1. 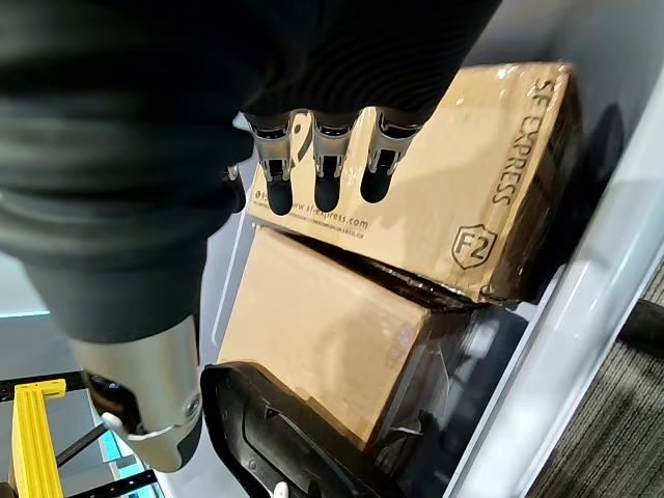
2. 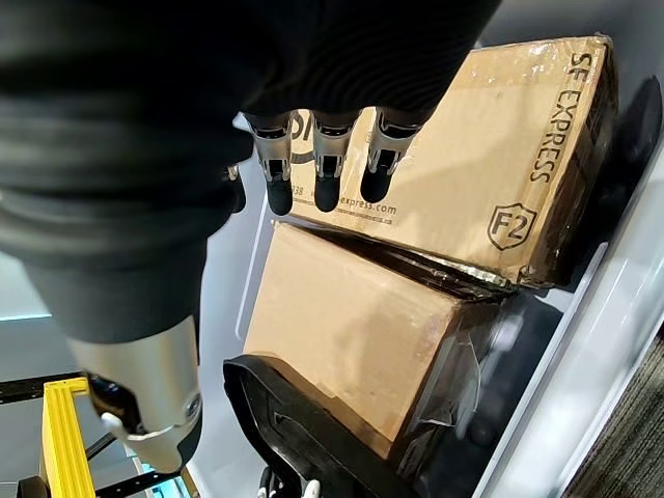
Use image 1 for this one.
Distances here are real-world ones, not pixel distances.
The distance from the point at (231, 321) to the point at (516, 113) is 0.334 m.
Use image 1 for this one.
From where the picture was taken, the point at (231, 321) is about 0.393 m away.
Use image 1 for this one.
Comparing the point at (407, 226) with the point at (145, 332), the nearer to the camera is the point at (145, 332).
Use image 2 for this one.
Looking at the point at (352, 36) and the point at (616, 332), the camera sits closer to the point at (352, 36).
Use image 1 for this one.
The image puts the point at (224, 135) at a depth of 0.055 m.
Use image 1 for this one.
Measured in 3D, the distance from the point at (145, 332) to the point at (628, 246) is 0.172 m.
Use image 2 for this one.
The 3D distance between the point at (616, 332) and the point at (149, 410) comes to 0.174 m.
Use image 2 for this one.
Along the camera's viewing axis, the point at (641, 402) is 0.492 m out.
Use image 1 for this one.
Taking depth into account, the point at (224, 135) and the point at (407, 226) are 0.184 m apart.
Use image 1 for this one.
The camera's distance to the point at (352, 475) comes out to 0.250 m.
